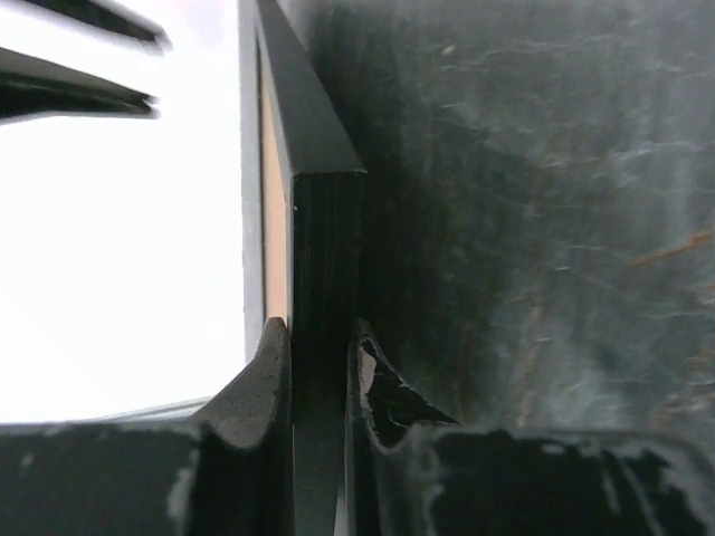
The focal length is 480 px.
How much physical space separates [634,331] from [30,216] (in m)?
0.729

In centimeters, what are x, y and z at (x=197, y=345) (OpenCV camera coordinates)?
(-28.4, 13.7, 83.8)

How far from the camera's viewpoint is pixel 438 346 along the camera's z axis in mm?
225

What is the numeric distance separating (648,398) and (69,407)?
3.027 feet

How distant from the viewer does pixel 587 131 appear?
13.8cm

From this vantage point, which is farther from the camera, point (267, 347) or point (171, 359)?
point (171, 359)

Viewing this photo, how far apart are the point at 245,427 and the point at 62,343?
82.1 cm

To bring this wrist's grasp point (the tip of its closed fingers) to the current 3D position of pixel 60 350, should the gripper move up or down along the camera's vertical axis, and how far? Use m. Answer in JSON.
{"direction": "down", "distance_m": 0.114}

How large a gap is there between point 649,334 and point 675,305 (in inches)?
0.43

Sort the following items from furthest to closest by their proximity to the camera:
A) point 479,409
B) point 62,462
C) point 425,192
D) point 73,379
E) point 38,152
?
point 73,379
point 38,152
point 425,192
point 479,409
point 62,462

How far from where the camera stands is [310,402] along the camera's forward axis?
84 mm

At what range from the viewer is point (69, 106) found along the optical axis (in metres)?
0.128

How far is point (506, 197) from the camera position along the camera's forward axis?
0.172 metres

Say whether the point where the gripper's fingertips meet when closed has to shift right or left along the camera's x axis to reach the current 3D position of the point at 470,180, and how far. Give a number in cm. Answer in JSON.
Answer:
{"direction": "right", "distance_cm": 5.4}

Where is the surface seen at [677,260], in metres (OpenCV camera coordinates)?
(0.076, -0.002, 0.119)

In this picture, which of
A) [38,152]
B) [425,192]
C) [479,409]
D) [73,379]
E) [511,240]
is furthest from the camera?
[73,379]

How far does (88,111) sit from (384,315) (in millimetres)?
185

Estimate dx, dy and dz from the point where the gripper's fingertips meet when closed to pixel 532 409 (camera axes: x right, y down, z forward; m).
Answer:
(0.071, 0.030, 0.022)

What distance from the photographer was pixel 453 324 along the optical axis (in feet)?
0.696

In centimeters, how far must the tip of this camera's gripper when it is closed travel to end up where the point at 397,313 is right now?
11.7

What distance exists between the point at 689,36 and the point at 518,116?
5.5 centimetres

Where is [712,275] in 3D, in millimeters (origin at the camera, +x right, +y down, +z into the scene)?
(80, 2, 112)

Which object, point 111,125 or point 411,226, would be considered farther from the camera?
point 111,125

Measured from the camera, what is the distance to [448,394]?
0.221 meters

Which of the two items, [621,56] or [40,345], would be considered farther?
[40,345]

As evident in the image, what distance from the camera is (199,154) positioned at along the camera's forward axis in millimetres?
670

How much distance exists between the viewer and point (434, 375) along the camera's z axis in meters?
0.232
